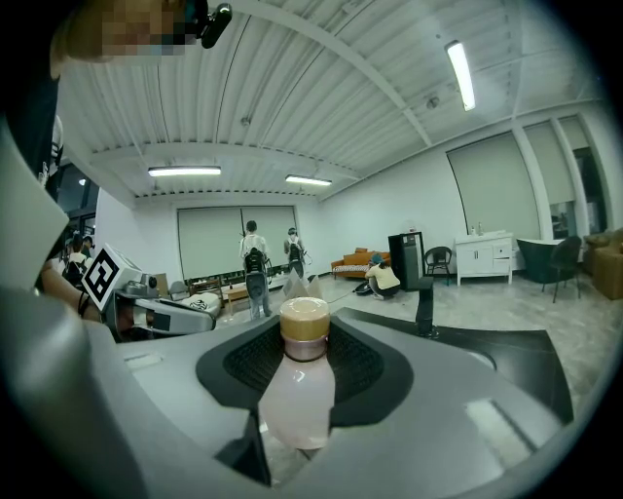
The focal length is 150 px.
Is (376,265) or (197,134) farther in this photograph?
(376,265)

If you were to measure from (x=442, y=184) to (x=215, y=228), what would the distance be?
5421mm

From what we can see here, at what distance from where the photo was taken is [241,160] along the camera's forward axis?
2.37m

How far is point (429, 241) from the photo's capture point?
2.58 meters

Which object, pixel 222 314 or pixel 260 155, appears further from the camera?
pixel 222 314

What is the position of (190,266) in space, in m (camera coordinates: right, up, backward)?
(-3.076, -0.554, -3.149)

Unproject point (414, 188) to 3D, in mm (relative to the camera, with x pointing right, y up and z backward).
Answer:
(2277, 1233, -2702)

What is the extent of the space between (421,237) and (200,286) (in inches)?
190.04

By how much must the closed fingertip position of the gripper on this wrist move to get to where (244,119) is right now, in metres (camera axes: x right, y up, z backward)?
(-0.844, 1.694, -1.371)

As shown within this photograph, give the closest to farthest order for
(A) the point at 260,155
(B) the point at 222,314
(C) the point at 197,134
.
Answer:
(C) the point at 197,134 → (A) the point at 260,155 → (B) the point at 222,314

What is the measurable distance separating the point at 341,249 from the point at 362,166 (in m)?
2.60

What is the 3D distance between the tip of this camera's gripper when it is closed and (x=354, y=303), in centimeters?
254.7

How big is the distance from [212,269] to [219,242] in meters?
0.76

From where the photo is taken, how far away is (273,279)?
4.13m

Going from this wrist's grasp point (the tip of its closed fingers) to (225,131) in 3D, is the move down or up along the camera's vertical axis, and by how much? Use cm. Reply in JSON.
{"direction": "up", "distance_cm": 166.1}

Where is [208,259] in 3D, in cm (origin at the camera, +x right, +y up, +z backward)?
(-267.7, -39.0, -343.5)

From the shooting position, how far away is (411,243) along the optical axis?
7.416ft

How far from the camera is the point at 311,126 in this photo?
6.076 feet

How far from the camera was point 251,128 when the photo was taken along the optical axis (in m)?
1.67

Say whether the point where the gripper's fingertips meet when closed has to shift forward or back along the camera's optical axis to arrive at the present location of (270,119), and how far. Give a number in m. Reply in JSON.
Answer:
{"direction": "forward", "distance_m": 1.468}

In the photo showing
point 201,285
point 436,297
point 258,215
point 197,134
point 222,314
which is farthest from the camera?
point 258,215

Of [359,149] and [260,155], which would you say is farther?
[359,149]

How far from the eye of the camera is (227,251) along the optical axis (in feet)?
12.23

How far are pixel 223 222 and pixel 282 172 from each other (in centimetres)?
212.2

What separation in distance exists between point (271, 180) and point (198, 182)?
1736mm

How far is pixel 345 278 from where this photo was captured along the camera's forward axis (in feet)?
13.71

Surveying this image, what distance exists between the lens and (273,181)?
355.9cm
